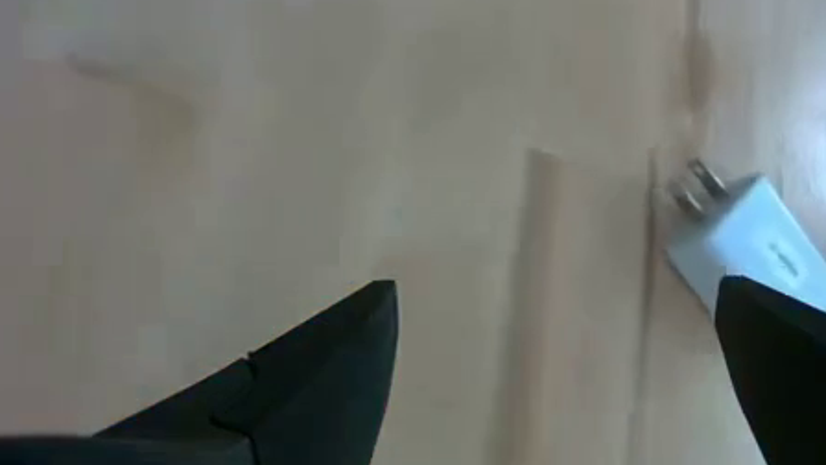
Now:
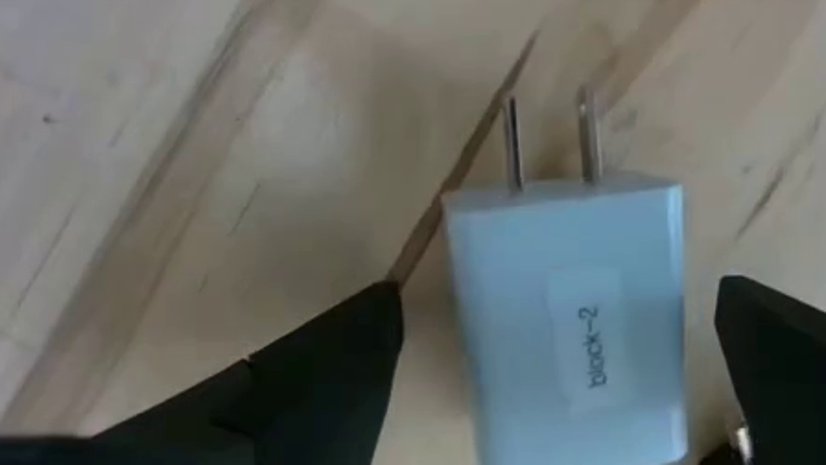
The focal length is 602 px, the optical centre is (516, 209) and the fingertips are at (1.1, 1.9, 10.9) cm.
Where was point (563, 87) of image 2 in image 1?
[676, 164]
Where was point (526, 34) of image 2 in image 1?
[653, 146]
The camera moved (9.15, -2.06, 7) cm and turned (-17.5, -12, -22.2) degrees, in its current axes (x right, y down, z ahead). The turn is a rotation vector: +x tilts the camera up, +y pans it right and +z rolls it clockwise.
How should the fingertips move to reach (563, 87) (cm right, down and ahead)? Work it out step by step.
Match in image 1: (676, 164)
Lens distortion: small
Corrected for the turn = (676, 164) rotated by (17.5, 12, 22.2) degrees = (878, 63)
Parallax in x = 878 − 563 = 315 px
Pixels from centre = 878 − 516 = 362 px
Depth = (focal length × move right − pixels from centre × move ahead) / parallax = (602 × 9.15 − 362 × 7) / 315 = (5508.3 − 2534) / 315 = 2974.3 / 315 = 9.4 cm
Right of the camera = (x − centre x) × depth / focal length = (563 − 516) × 9.4 / 602 = 0.7 cm
Down from the camera = (y − centre y) × depth / focal length = (87 − 209) × 9.4 / 602 = -1.9 cm
From the fingertips = (right, down, depth) − fingertips = (0.7, -1.9, 9.4) − (1.1, 1.9, 10.9) = (-0.4, -3.8, -1.5) cm
Between the fingers? no
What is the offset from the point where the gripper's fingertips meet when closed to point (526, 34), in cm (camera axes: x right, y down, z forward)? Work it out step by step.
Match in image 1: (653, 146)
Lens distortion: small
Corrected for the turn = (653, 146) rotated by (17.5, 12, 22.2) degrees = (863, 34)
Parallax in x = 863 − 526 = 337 px
Pixels from centre = 863 − 516 = 347 px
Depth = (focal length × move right − pixels from centre × move ahead) / parallax = (602 × 9.15 − 347 × 7) / 337 = (5508.3 − 2429) / 337 = 3079.3 / 337 = 9.1 cm
Right of the camera = (x − centre x) × depth / focal length = (526 − 516) × 9.1 / 602 = 0.2 cm
Down from the camera = (y − centre y) × depth / focal length = (34 − 209) × 9.1 / 602 = -2.6 cm
From the fingertips = (right, down, depth) − fingertips = (0.2, -2.6, 9.1) − (1.1, 1.9, 10.9) = (-0.9, -4.5, -1.8) cm
Between the fingers? no
